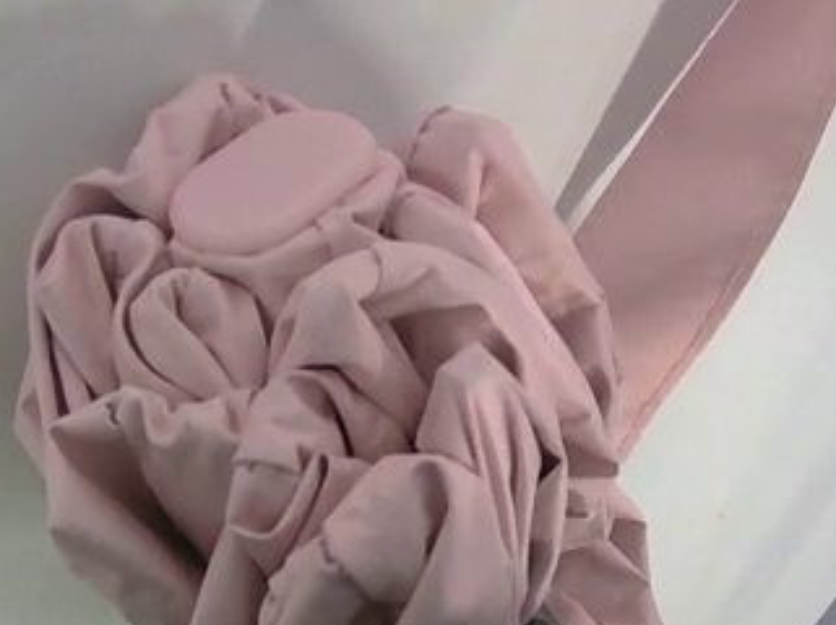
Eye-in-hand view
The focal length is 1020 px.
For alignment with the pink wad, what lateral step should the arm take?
0.3 centimetres to the left
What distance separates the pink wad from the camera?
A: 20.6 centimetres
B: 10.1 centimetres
B
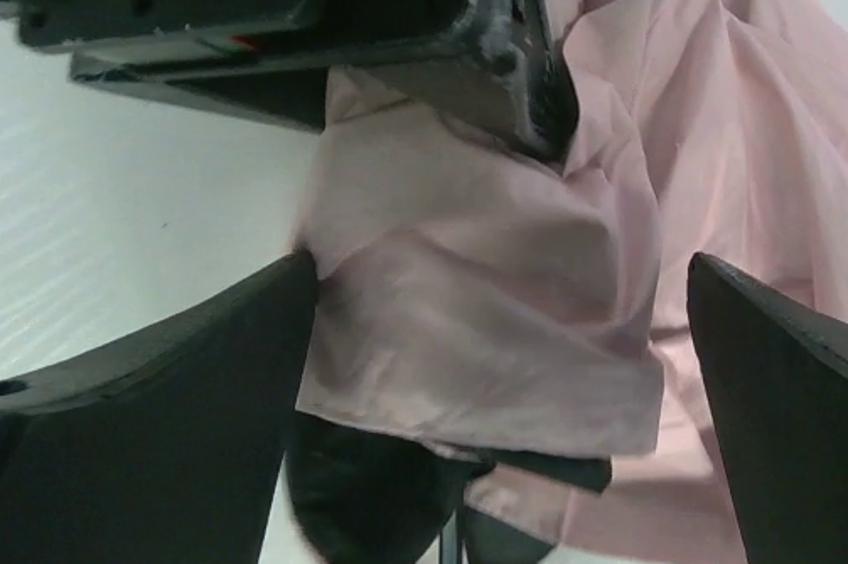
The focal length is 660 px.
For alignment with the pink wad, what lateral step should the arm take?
0.2 centimetres to the right
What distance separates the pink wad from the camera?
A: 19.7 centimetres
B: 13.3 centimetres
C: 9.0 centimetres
B
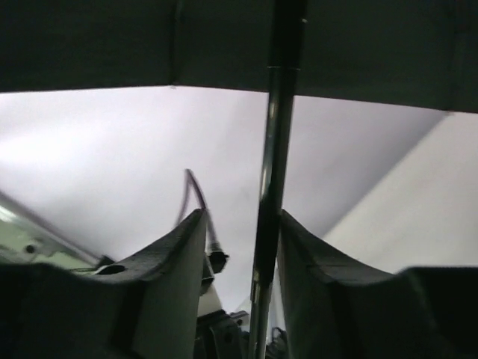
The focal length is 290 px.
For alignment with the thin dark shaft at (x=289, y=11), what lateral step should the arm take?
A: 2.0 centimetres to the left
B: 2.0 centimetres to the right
B
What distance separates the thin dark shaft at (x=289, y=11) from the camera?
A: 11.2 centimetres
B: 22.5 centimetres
A
